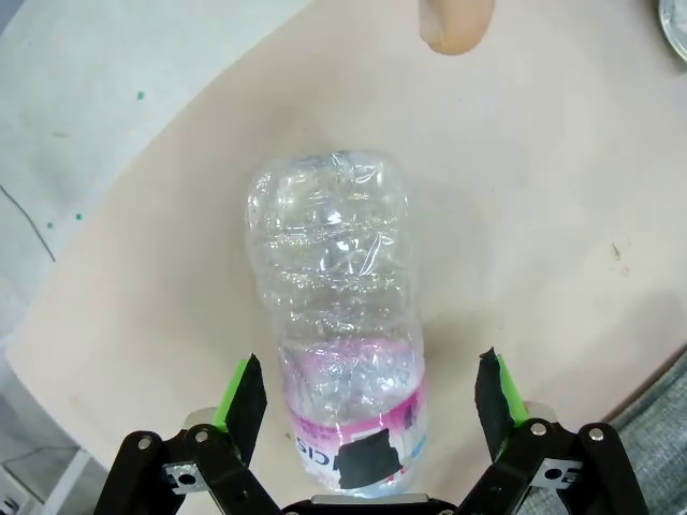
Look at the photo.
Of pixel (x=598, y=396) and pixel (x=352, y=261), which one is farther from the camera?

Pixel (x=598, y=396)

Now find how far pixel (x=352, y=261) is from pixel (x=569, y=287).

12 cm

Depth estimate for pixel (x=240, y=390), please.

12 cm

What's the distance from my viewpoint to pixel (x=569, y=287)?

16 cm

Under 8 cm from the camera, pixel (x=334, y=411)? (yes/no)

No

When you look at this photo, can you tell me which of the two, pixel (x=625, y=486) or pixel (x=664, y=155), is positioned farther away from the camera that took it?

Pixel (x=664, y=155)

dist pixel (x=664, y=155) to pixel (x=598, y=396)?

14 cm

